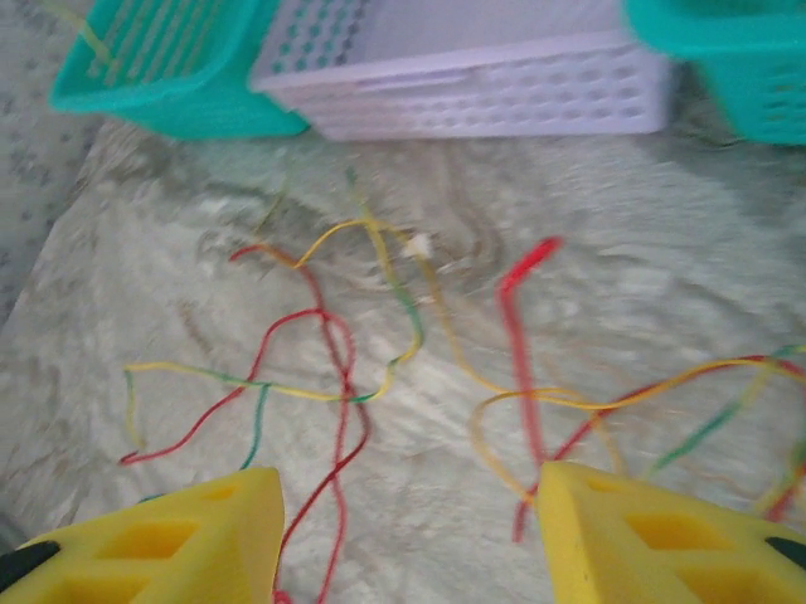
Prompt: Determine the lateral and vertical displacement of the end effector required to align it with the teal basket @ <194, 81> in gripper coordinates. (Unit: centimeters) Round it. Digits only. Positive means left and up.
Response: (13, 7)

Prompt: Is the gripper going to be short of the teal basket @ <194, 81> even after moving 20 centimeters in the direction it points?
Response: Yes

